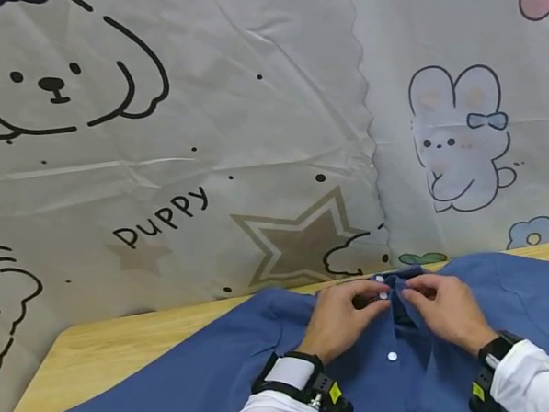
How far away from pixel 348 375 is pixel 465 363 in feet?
0.487

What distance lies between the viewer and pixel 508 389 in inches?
15.08

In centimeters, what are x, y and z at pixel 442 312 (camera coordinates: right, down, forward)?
(18.3, 13.0, 47.3)

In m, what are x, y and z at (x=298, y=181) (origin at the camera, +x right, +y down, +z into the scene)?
(0.033, -0.036, 0.621)

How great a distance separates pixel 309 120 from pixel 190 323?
39.8 cm

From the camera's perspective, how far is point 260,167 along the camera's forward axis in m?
0.623

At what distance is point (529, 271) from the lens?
0.620 metres

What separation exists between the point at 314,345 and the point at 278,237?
23.2 centimetres

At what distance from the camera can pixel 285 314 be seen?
67.3 cm

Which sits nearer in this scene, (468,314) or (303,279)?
(468,314)

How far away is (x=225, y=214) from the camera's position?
0.680 meters

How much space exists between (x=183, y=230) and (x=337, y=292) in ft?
0.895

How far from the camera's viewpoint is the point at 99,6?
0.518 meters

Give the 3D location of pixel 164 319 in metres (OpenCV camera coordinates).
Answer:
(-0.169, 0.200, 0.767)

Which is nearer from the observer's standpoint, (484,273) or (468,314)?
(468,314)

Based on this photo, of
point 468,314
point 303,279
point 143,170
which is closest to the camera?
point 468,314

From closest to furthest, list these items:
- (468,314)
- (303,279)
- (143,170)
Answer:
(468,314) → (143,170) → (303,279)

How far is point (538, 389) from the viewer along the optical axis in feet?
1.181

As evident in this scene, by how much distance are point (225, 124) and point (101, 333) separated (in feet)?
1.421

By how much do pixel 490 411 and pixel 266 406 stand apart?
22.7 cm

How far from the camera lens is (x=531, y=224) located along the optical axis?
2.213 feet

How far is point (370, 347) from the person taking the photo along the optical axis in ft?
1.885
